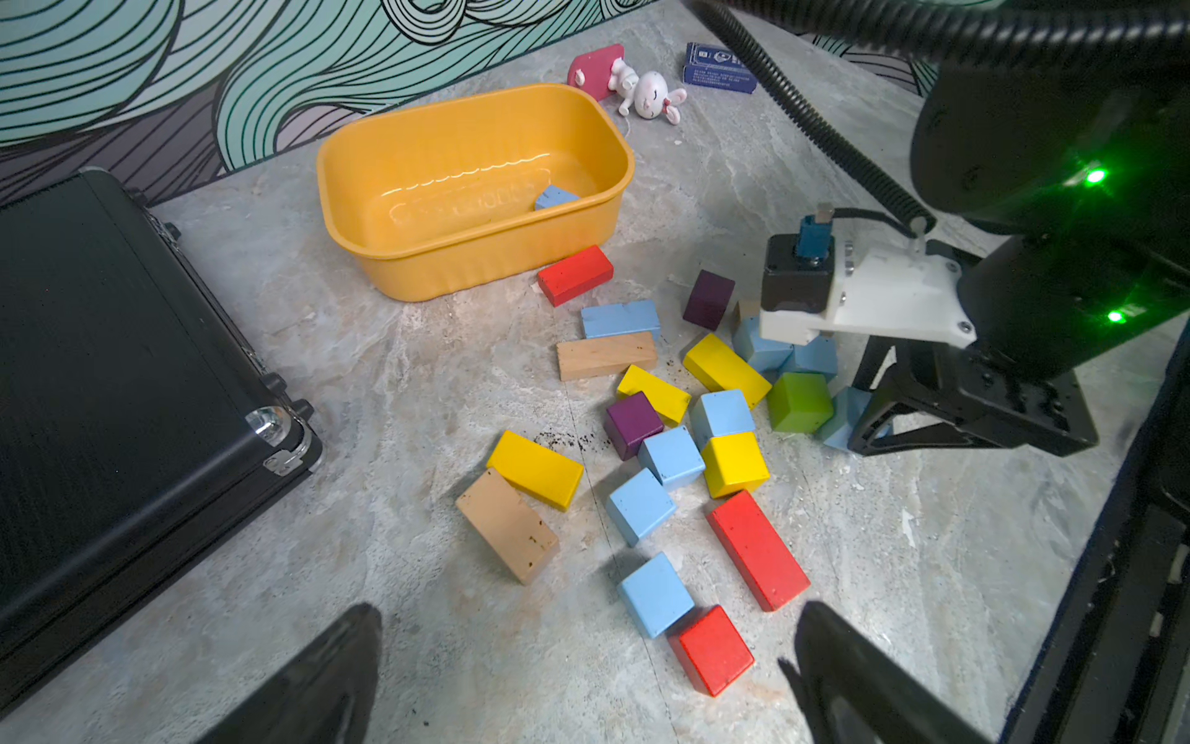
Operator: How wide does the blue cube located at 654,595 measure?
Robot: Side to side, the width of the blue cube located at 654,595 is about 32 millimeters.
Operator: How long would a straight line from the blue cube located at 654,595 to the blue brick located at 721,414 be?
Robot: In the real scene, the blue cube located at 654,595 and the blue brick located at 721,414 are separated by 115 millimeters, point to point.
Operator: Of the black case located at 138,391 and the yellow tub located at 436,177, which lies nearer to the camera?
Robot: Checking the black case located at 138,391 against the yellow tub located at 436,177, the one with less depth is the black case.
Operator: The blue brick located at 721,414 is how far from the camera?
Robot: By my estimate, the blue brick located at 721,414 is 279 millimeters from the camera.
